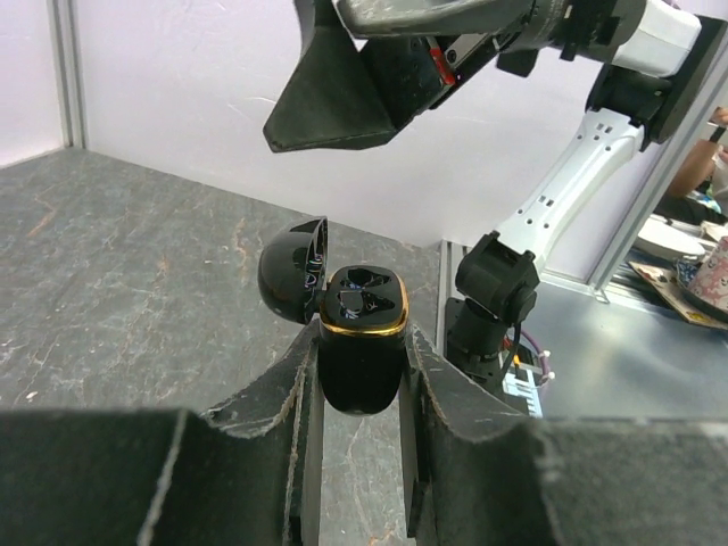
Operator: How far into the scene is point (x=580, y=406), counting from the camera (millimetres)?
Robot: 532 mm
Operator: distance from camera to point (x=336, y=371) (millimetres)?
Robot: 127 mm
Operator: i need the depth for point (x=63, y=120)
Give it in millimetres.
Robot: 813 mm
